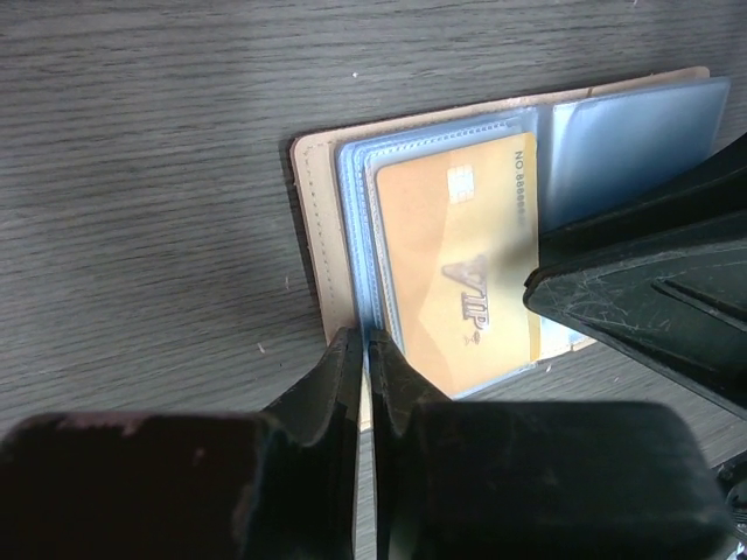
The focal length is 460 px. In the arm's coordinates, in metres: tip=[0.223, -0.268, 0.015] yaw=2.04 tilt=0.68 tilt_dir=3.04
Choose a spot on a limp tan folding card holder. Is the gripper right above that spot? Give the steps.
Limp tan folding card holder: at (309, 233)
Going straight down, the gripper lands at: (358, 332)
Error right in the picture: about -0.017 m
Error up in the picture: about 0.035 m
Picture right, in the arm's axes = (cos(yaw), sin(yaw)) = (cos(2.04), sin(2.04)) = (-0.452, 0.892)
Picture up, in the arm's axes = (-sin(yaw), cos(yaw)) = (-0.892, -0.452)
Move = error right * picture right + error up * picture up = -0.017 * (-0.452, 0.892) + 0.035 * (-0.892, -0.452) = (-0.024, -0.031) m
Goal = tip + move = (0.223, -0.268) + (-0.024, -0.031) = (0.199, -0.299) m
Distance to move = sqrt((-0.024)^2 + (-0.031)^2) = 0.039 m
Lined up (within 0.02 m)? 0.039 >= 0.02, so no
